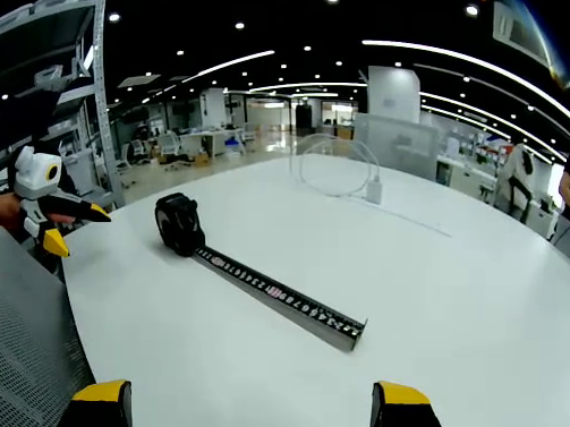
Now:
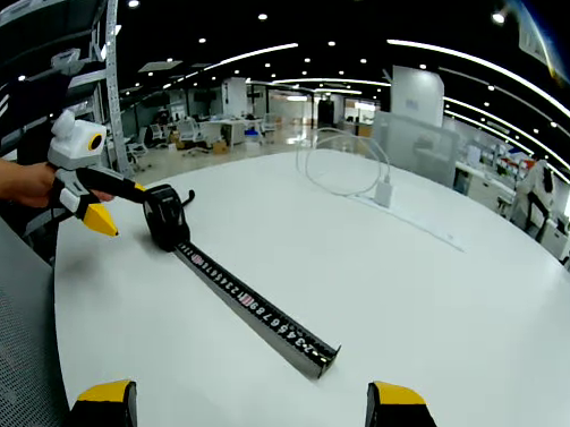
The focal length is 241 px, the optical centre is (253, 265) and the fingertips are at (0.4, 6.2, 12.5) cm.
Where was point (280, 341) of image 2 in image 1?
[313, 323]
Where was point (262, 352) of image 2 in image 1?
[293, 336]
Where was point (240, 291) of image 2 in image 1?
[267, 285]
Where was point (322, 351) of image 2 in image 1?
[353, 326]
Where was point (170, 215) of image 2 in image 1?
[187, 222]
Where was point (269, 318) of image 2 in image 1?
[299, 305]
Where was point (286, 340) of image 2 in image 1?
[318, 321]
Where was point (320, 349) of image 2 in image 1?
[349, 325]
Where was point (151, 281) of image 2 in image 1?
[169, 285]
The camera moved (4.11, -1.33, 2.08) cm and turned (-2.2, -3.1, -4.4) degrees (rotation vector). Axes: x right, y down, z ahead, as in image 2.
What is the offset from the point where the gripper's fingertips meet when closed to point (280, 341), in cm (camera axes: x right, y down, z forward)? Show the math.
In image 1: (313, 323)
Lens distortion: small
Without the rotation = (313, 323) rotated by (2.2, 3.1, 4.4) degrees = (322, 319)
Shift in x = 322 - 280 = 42 px
Pixels from centre = 322 - 253 = 69 px
Depth = (focal length · move right - pixels from centre · move ahead) / shift = (241 · 4.11 - 69 · 2.08) / 42 = (990.51 - 143.52) / 42 = 846.99 / 42 = 20.2 cm
Right of the camera ≈ 2.4 cm
Down from the camera ≈ 6.7 cm
From the fingertips = (right, down, depth) - fingertips = (2.4, 6.7, 20.2) - (0.4, 6.2, 12.5) = (2.0, 0.5, 7.7) cm
Between the fingers? no
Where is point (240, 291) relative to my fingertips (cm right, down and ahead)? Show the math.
In image 1: (267, 285)
Lens distortion: small
Without the rotation = (267, 285) rotated by (2.2, 3.1, 4.4) degrees = (279, 277)
Shift in x = 279 - 240 = 39 px
Pixels from centre = 279 - 253 = 26 px
Depth = (focal length · move right - pixels from centre · move ahead) / shift = (241 · 4.11 - 26 · 2.08) / 39 = (990.51 - 54.08) / 39 = 936.43 / 39 = 24.0 cm
Right of the camera = (x - centre x) · depth / focal length = (240 - 253) · 24.0 / 241 = -1.3 cm
Down from the camera = (y - centre y) · depth / focal length = (291 - 265) · 24.0 / 241 = 2.6 cm
From the fingertips = (right, down, depth) - fingertips = (-1.3, 2.6, 24.0) - (0.4, 6.2, 12.5) = (-1.7, -3.6, 11.5) cm
Between the fingers? no
